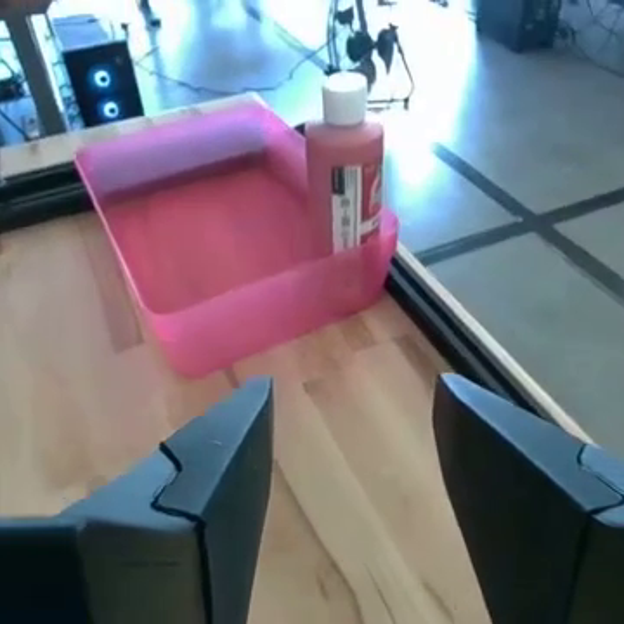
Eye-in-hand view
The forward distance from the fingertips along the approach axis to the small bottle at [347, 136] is 256 millimetres.
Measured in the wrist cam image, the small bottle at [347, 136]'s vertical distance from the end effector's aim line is 33 millimetres up.
